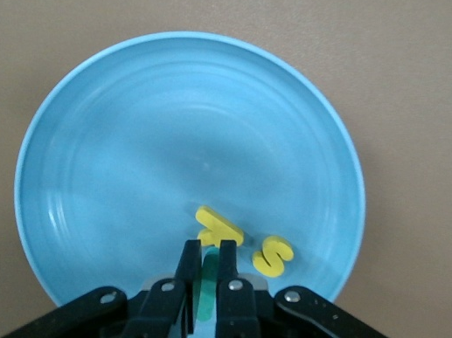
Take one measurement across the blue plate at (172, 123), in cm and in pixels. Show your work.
True size ≈ 18.9 cm
Opposite edges: (17, 170), (359, 163)
Size in pixels = √((359 − 17)² + (170 − 163)²) = 342 px
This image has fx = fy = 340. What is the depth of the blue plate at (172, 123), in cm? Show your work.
Depth = focal length × true size ÷ size in pixels = 340 × 18.9 ÷ 342 = 18.8 cm
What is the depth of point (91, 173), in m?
0.21
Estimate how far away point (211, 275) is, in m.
0.15
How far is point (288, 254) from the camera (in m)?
0.21
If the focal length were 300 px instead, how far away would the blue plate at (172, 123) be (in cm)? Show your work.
Depth = focal length × true size ÷ size in pixels = 300 × 18.9 ÷ 342 = 16.6 cm
